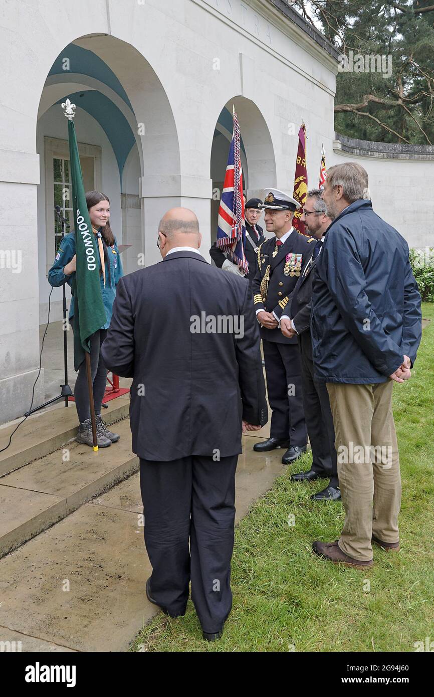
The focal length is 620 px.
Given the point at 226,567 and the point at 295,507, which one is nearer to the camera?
the point at 226,567

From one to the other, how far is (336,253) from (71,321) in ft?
8.56

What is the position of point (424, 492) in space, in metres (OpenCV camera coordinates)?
(1.46, 1.01, 4.32)

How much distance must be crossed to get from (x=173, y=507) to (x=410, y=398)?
4513mm

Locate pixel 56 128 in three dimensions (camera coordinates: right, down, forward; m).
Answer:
(-2.55, -3.51, 9.84)

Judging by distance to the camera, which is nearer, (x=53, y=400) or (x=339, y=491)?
(x=339, y=491)

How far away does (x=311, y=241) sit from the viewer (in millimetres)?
4828

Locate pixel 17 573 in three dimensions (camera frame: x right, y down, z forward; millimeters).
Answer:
(-1052, 1189, 3254)

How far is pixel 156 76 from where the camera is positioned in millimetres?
6848

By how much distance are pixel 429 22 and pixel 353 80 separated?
16.8ft

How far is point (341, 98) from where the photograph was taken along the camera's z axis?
22.1 m

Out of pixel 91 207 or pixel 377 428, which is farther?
pixel 91 207

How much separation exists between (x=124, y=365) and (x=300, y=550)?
1567 mm

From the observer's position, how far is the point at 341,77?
21.4 m

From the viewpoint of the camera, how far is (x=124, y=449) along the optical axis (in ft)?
15.8

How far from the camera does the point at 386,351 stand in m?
3.05

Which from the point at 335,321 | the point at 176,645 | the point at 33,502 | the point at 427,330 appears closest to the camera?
the point at 176,645

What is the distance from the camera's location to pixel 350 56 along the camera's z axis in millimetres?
20062

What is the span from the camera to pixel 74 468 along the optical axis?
14.4 feet

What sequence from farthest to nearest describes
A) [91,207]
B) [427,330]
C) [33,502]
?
[427,330], [91,207], [33,502]

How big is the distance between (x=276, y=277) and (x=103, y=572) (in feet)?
8.68

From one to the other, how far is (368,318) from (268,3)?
7963 millimetres

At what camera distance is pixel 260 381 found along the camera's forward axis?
285cm
